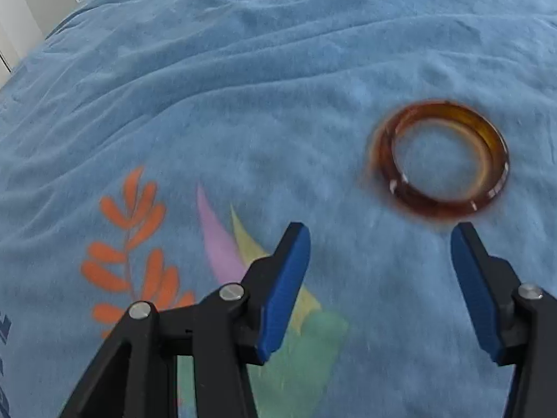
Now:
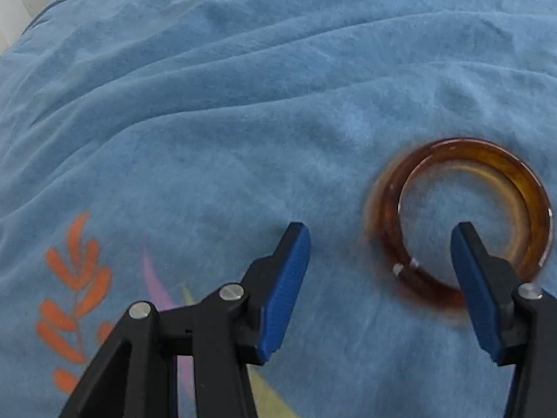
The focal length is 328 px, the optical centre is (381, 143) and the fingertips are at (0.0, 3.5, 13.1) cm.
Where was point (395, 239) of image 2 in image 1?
[390, 169]
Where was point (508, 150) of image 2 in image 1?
[473, 110]
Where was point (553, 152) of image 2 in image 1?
[510, 112]
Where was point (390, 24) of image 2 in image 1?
[384, 25]
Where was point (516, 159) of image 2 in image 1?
[480, 116]
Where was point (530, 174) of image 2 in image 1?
[491, 126]
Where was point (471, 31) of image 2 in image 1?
[446, 28]
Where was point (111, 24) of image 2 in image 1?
[150, 26]
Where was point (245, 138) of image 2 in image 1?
[280, 103]
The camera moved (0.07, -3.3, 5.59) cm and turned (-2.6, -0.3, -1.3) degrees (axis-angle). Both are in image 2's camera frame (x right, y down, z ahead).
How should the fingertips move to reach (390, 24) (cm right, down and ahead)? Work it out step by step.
Same point in image 1: (384, 25)
Lens distortion: too large to triangulate
Depth ≈ 18.0 cm
Right of the camera ≈ 0.5 cm
Down from the camera ≈ -6.9 cm
Offset = (right, down, depth) - fingertips = (0.5, -6.9, 18.0) - (0.0, 3.5, 13.1) = (0.5, -10.4, 4.9) cm
Between the fingers? no
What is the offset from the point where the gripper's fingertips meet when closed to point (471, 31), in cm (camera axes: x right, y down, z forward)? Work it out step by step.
Same point in image 1: (446, 28)
Lens distortion: small
Without the rotation = (446, 28) rotated by (2.6, 0.3, 1.3) degrees = (452, 12)
Parallax in x = 452 - 471 = -19 px
Pixels from centre = 452 - 381 = 71 px
Depth = (focal length × move right - pixels from centre × move ahead) / parallax = (328 × 0.07 - 71 × 5.59) / (-19) = (22.96 - 396.89) / (-19) = -373.93 / (-19) = 19.7 cm
Right of the camera ≈ 5.8 cm
Down from the camera ≈ -7.3 cm
Offset = (right, down, depth) - fingertips = (5.8, -7.3, 19.7) - (0.0, 3.5, 13.1) = (5.8, -10.8, 6.6) cm
Between the fingers? no
